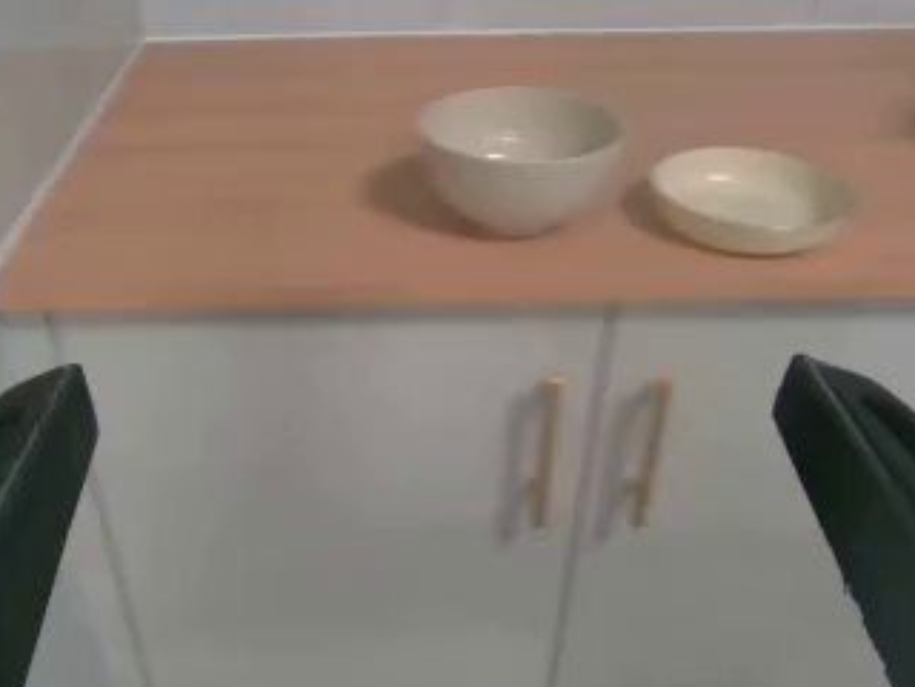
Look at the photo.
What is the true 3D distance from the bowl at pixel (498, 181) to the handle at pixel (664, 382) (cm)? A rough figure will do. Best guess: 19cm.
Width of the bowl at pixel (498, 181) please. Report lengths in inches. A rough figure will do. That'd be about 5in.
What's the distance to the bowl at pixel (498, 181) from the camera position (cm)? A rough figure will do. The bowl at pixel (498, 181) sits about 60cm away.
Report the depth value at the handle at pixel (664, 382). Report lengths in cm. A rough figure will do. 66cm, roughly.
